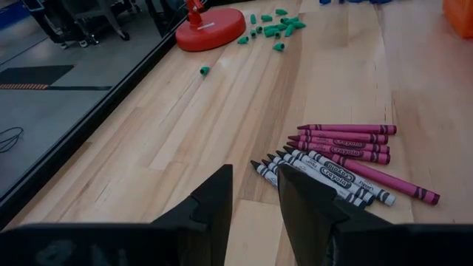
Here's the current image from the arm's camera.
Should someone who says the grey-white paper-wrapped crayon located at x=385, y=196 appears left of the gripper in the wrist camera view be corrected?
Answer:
yes
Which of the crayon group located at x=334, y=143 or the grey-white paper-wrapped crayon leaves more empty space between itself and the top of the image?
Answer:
the grey-white paper-wrapped crayon
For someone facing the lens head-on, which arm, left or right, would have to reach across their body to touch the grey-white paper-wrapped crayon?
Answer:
right
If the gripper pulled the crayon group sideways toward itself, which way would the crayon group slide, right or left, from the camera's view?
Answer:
left
